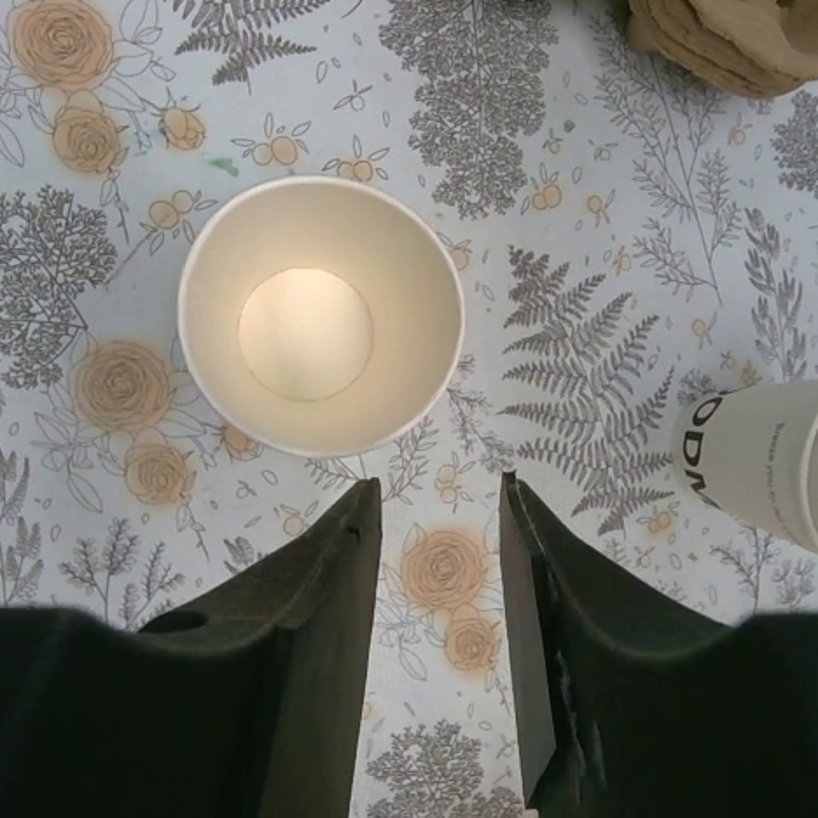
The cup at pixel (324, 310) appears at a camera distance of 319 millimeters.
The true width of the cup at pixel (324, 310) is 88 millimeters.
